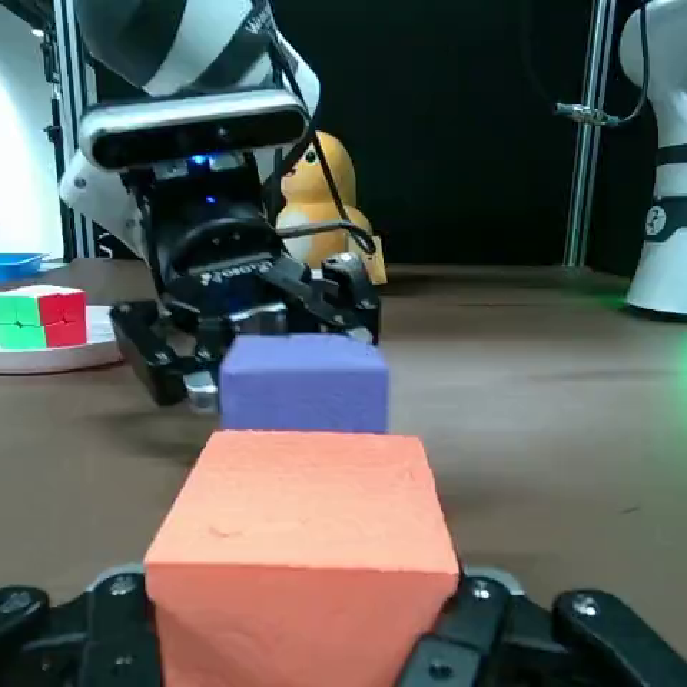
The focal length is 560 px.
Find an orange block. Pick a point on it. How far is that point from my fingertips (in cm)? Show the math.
Where the fingertips would meet: pixel (316, 531), depth ~ 15.6 cm
Orange block: pixel (301, 558), depth ~ 11.4 cm
Forward = object depth - fingertip depth = 11.4 - 15.6 = -4.2 cm
Right of the fingertips ~ -0.1 cm
Down from the fingertips ~ -0.8 cm
Distance = sqrt(forward**2 + right**2 + down**2) = sqrt((-4.2)**2 + (-0.1)**2 + (-0.8)**2) = 4.3 cm
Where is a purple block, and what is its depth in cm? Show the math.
Location: (304, 382)
Edge pixels: (221, 380), (388, 385)
Size in pixels = sqrt((388 - 221)**2 + (385 - 380)**2) = 167 px
Physical size ~ 6.0 cm
Distance = focal length * physical size / size in pixels = 560 * 6.0 / 167 = 20.1 cm
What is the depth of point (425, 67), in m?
1.241
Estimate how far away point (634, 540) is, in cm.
22.3
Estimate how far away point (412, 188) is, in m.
1.298
